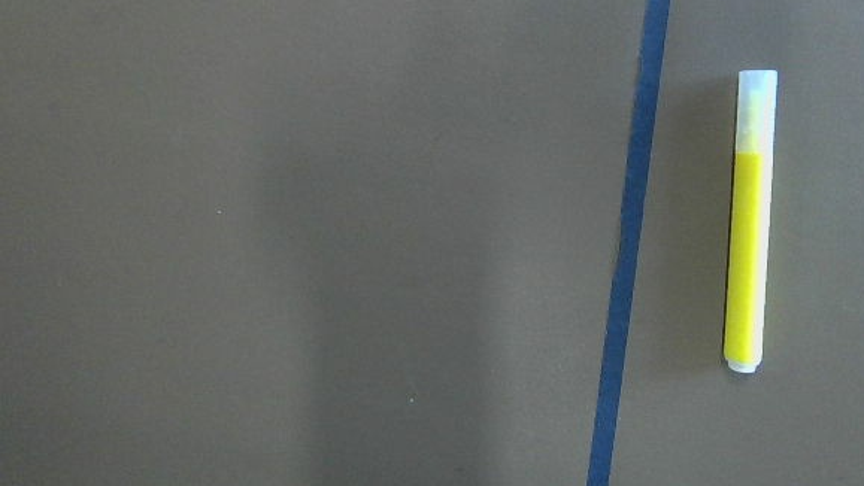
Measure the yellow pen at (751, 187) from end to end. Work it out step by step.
Physical span ≈ 13.2 cm
Opposite edges: (741, 372), (758, 71)
Span in pixels = √((758 - 741)² + (372 - 71)²) = 301 px
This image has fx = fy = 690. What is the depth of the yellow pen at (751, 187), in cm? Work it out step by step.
Depth = focal length × physical span / span in pixels = 690 × 13.2 / 301 = 30.3 cm
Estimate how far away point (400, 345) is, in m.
0.333
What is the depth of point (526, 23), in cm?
31.3
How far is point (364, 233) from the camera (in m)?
0.330
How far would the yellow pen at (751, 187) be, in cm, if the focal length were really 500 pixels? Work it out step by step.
Depth = focal length × physical span / span in pixels = 500 × 13.2 / 301 = 21.9 cm
